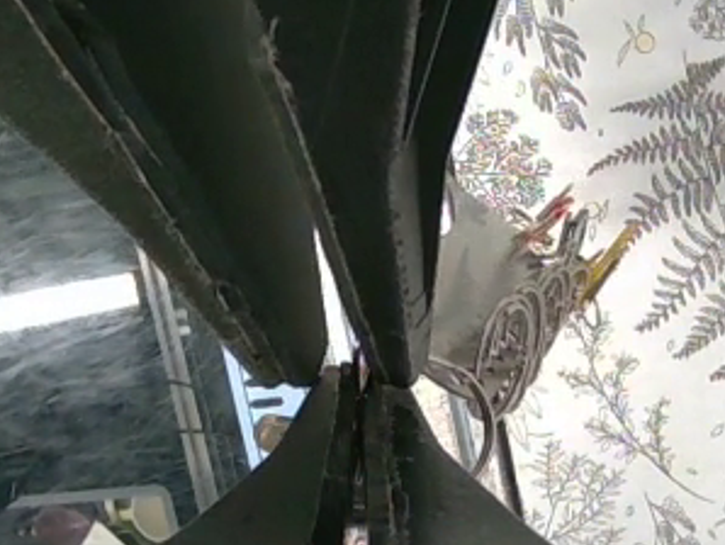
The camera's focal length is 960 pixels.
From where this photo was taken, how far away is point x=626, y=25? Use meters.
Approx. 0.394 m
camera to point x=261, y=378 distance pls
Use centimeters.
Approx. 13.0 cm
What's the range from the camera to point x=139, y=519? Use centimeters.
Approx. 51.9 cm
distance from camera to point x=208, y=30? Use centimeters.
Approx. 10.3 cm
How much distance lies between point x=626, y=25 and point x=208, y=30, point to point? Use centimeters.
Approx. 32.7 cm
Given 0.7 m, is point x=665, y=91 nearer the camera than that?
Yes
